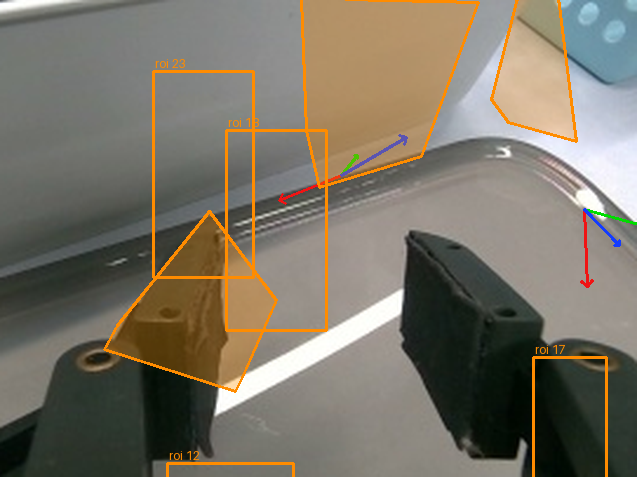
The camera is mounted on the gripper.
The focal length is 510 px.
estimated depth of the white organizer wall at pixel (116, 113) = 111 mm
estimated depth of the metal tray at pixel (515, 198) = 195 mm
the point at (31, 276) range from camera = 133 mm
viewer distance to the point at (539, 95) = 245 mm
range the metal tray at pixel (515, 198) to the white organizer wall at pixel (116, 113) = 145 mm
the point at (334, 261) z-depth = 160 mm
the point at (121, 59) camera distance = 100 mm
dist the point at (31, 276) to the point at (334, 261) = 88 mm
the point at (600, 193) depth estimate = 210 mm
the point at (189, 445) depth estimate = 78 mm
